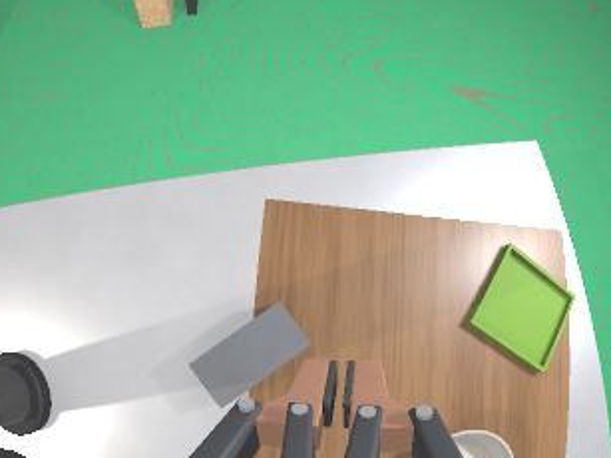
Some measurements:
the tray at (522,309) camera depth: 38.8 cm
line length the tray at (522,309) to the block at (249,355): 30.5 cm
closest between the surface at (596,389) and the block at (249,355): the block at (249,355)
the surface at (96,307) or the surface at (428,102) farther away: the surface at (428,102)
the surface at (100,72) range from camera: 119.0 cm
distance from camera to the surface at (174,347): 35.4 cm
